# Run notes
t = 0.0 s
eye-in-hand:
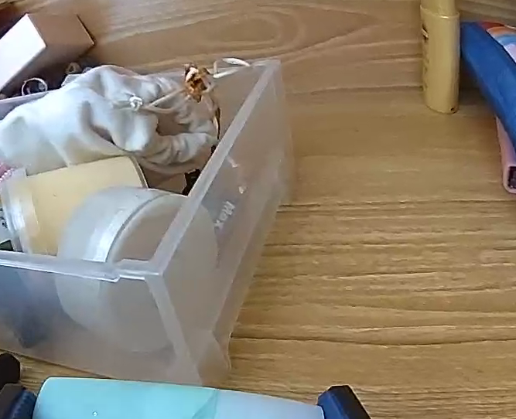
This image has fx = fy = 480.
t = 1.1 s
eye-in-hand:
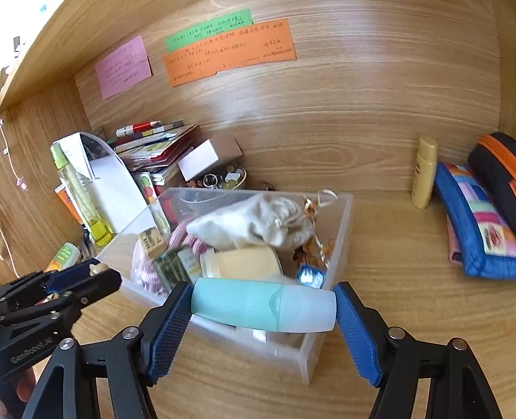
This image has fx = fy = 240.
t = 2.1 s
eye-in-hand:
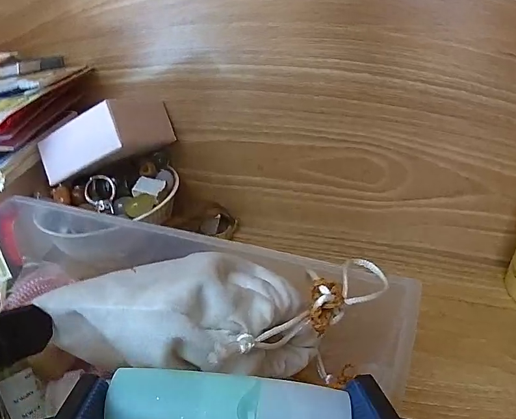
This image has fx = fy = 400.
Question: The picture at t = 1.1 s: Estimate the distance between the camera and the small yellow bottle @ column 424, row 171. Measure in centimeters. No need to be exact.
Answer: about 25 centimeters

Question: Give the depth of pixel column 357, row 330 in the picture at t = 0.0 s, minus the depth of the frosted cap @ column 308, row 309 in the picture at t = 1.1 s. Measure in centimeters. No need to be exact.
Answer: 10 centimeters

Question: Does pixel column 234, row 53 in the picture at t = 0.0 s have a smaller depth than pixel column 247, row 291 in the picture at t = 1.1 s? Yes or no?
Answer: no

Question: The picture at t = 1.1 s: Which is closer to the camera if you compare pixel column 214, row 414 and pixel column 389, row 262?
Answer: pixel column 214, row 414

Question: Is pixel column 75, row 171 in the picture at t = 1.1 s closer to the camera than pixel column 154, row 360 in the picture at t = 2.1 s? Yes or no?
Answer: no

